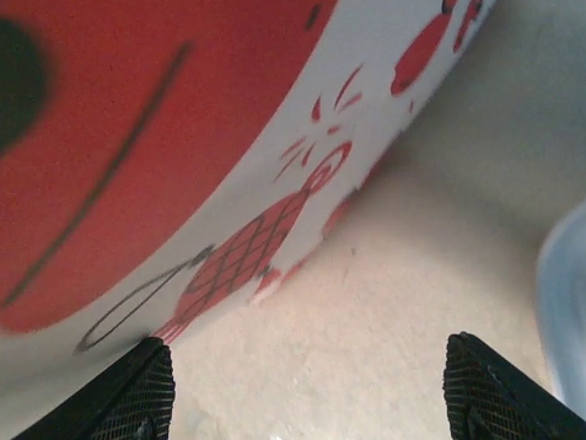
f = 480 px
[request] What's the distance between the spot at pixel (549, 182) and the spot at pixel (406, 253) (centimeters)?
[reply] About 5.5 cm.
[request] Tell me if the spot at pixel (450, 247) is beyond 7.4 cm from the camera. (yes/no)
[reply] Yes.
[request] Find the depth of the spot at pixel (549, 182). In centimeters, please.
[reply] About 16.0 cm.
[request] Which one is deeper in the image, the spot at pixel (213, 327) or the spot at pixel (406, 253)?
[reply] The spot at pixel (213, 327).
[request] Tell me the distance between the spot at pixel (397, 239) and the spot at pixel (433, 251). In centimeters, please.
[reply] About 1.4 cm.
